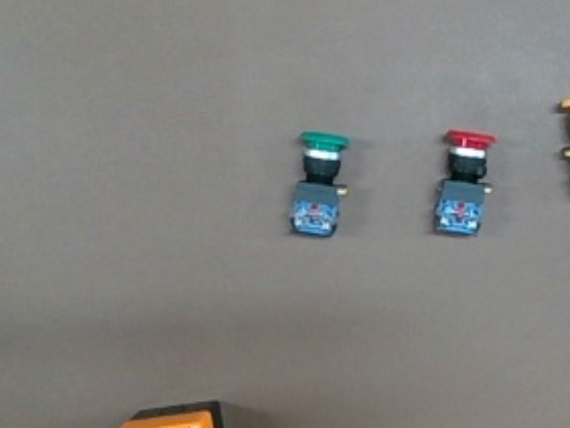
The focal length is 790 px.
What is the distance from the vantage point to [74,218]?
66.8 cm

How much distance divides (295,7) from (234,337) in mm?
269

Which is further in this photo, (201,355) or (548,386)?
(201,355)

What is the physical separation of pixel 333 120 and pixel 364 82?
3.8cm

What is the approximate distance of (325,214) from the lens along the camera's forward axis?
2.005ft

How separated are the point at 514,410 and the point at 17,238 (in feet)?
1.426

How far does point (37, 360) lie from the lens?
0.679m

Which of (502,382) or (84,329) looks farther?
(84,329)

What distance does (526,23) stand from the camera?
1.988ft

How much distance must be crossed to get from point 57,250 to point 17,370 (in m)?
0.110

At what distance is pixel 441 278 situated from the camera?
62.5 centimetres

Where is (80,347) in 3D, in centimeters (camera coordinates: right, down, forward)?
(-17.0, 11.3, 67.3)

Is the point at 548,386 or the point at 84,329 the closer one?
the point at 548,386

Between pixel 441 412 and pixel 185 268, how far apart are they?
0.242m

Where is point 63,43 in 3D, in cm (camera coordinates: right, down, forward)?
(-17.3, -13.4, 66.2)

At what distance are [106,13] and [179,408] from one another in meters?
0.324

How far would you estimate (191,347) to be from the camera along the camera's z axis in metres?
0.659

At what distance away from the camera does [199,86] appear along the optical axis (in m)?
0.647

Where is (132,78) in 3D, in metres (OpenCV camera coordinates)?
(-0.119, -0.107, 0.655)

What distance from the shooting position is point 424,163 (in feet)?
2.044

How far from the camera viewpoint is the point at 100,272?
0.667m
